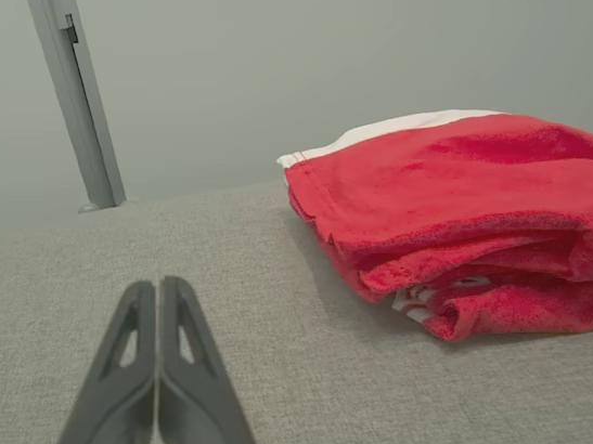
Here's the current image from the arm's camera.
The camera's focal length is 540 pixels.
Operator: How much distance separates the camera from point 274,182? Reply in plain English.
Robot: The depth is 46.5 cm.
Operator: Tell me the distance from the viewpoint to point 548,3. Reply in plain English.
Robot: Looks like 73.6 cm.
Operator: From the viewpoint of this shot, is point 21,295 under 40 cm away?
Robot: Yep.
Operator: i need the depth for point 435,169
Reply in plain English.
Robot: It's 31.2 cm away.
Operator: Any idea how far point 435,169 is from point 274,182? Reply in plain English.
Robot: Around 17.7 cm.
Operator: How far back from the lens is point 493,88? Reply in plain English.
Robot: Around 77.7 cm.
